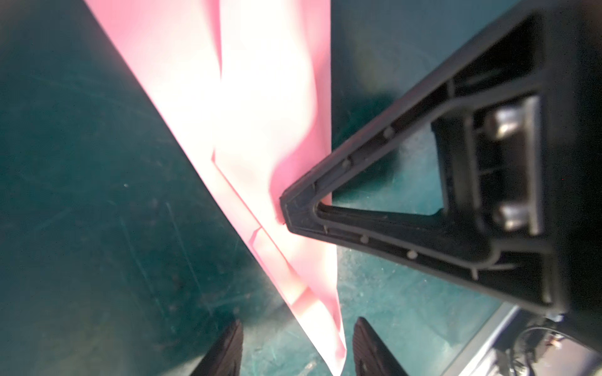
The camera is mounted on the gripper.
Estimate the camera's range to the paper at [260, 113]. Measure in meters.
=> ~0.082 meters
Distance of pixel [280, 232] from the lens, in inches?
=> ~3.7 inches
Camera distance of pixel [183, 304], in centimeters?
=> ~8.6 centimeters
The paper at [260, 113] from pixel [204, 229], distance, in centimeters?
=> ~4.8 centimeters
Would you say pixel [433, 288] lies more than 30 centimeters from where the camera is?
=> no
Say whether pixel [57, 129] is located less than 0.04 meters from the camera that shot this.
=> no
